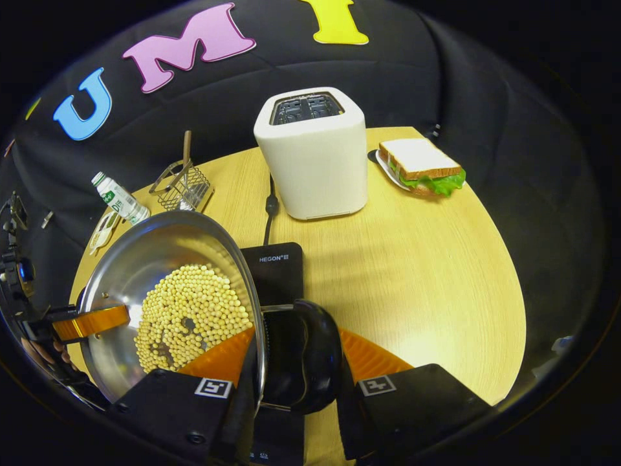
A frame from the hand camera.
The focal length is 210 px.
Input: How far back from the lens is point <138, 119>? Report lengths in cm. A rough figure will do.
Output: around 43 cm
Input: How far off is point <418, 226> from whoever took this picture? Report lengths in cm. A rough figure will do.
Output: around 27 cm
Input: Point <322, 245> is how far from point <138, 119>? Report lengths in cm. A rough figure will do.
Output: around 80 cm
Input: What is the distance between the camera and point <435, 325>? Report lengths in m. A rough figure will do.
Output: around 0.18 m
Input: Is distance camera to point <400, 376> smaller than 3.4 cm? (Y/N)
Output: N
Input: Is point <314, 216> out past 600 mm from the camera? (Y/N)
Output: N
